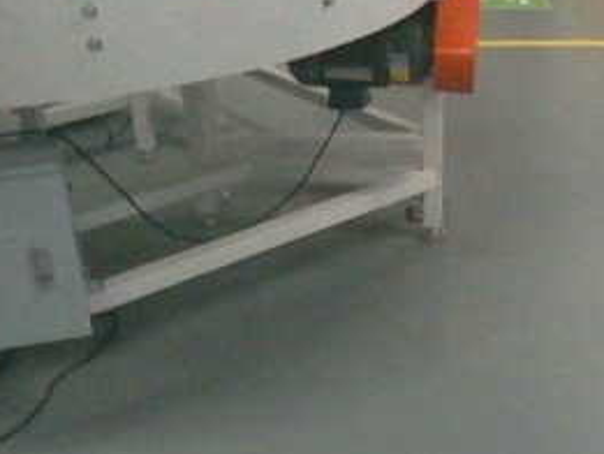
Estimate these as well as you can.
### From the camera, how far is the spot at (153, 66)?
1.44 metres

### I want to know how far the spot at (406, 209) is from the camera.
2.38 metres

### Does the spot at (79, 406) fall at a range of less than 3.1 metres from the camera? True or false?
True

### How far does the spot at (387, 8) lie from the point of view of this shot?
1.68 metres

